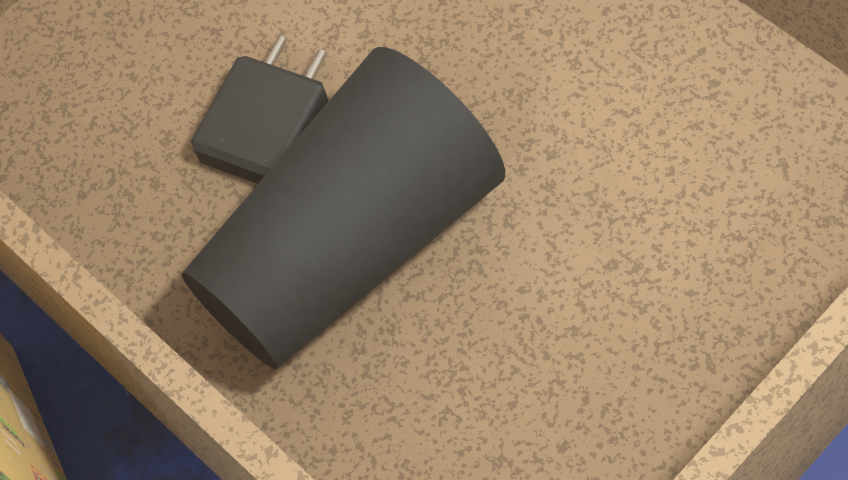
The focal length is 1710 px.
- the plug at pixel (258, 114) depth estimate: 0.70 metres
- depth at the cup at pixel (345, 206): 0.62 metres
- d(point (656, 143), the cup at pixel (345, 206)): 0.14 metres
